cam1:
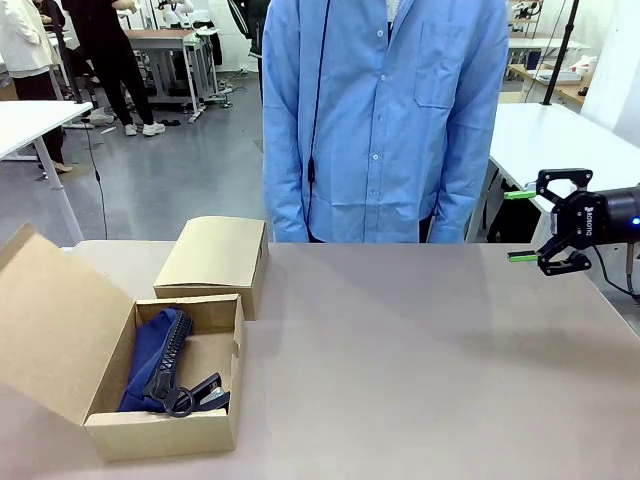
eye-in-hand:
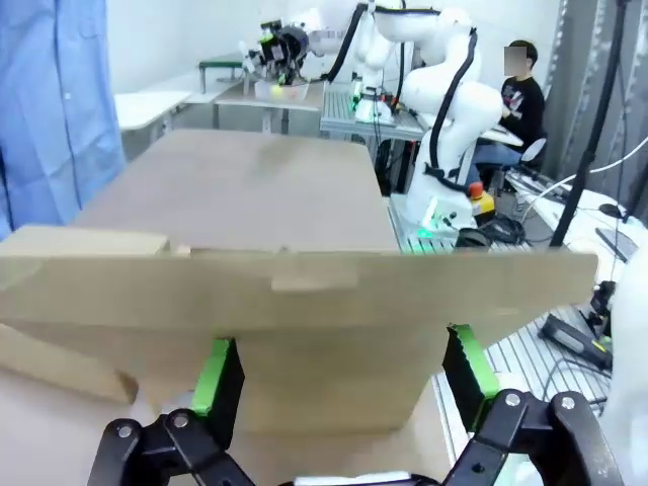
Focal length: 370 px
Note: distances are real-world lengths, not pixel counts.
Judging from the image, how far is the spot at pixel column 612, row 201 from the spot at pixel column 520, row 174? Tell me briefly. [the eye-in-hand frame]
Best guess: 44.5cm.
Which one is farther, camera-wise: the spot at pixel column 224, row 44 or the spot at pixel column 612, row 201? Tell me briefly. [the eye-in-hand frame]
The spot at pixel column 224, row 44 lies farther out.
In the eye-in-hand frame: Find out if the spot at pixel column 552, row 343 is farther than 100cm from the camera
No
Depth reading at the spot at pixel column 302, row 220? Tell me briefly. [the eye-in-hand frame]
About 65.3cm from the camera.
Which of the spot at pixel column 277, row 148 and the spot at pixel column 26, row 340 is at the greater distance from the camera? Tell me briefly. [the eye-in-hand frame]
Looks like the spot at pixel column 277, row 148.
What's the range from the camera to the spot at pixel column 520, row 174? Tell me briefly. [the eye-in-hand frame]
Looks like 113.0cm.
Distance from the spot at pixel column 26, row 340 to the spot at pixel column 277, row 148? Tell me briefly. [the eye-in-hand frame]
79.7cm
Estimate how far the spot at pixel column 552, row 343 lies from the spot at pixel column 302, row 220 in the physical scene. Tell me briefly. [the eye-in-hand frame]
I'd say 56.6cm.
